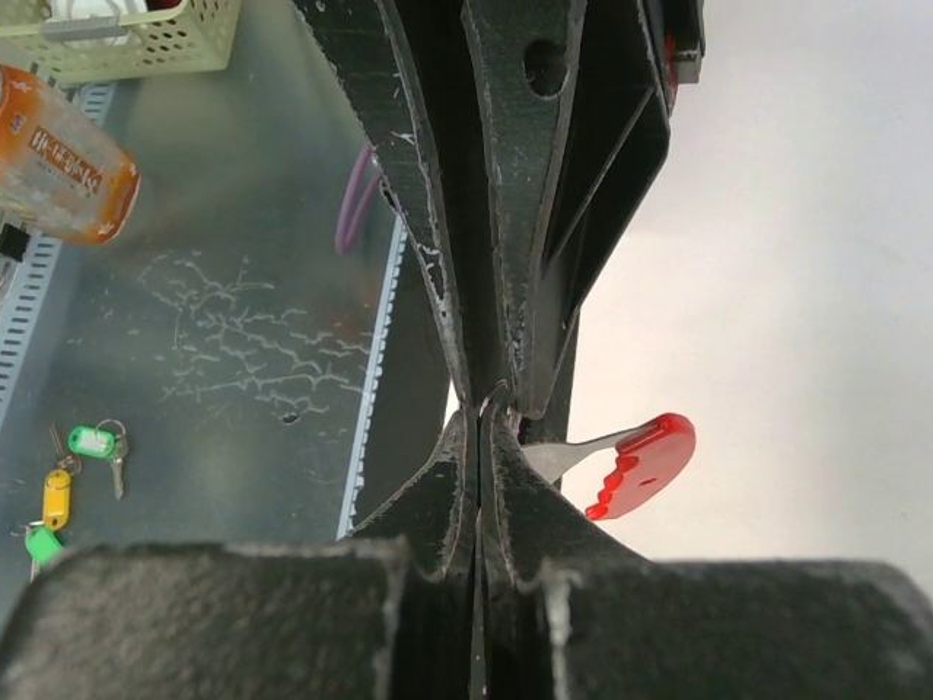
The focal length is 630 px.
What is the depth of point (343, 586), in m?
0.032
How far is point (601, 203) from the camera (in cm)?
15.7
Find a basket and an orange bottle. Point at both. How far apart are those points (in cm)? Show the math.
Basket: at (178, 40), depth ≈ 58.3 cm
Orange bottle: at (10, 142), depth ≈ 46.7 cm
Difference across the image ≈ 15.1 cm
Depth difference = 58.3 - 46.7 = 11.6 cm
Straight-line distance = sqrt(difference across the image^2 + depth difference^2) = sqrt(15.1^2 + 11.6^2) = 19.0 cm
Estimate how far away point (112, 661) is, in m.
0.030
